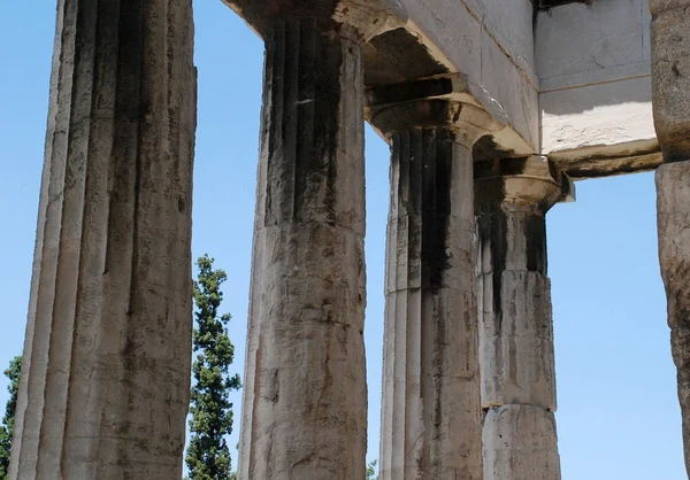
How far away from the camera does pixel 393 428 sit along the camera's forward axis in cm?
1898

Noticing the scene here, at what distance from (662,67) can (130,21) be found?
6487 millimetres

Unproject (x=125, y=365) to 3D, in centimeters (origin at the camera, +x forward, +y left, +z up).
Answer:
(1108, 200, -115)

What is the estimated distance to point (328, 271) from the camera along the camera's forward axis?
15641mm

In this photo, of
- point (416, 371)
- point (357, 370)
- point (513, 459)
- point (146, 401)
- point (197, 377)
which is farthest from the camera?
point (197, 377)

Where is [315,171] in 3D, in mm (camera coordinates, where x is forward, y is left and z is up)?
(16078, 388, 905)

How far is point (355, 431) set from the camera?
15352 mm

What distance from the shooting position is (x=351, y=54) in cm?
1702

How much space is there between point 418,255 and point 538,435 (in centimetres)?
523

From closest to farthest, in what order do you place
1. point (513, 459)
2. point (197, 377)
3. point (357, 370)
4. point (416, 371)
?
point (357, 370) < point (416, 371) < point (513, 459) < point (197, 377)

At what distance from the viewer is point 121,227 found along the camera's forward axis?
11516mm

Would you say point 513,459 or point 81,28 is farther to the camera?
point 513,459

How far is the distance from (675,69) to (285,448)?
29.3 ft

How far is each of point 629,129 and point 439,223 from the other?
5.68 metres

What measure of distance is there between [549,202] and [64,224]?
49.9 feet

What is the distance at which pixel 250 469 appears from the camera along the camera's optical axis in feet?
49.3

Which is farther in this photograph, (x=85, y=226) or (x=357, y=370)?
(x=357, y=370)

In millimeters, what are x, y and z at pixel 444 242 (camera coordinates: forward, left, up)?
(20047, -1640, -47)

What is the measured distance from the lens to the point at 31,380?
11016mm

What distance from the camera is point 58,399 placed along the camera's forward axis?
1082 cm

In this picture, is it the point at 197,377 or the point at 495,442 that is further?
the point at 197,377

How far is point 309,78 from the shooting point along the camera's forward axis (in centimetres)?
1653

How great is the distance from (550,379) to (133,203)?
13.9m
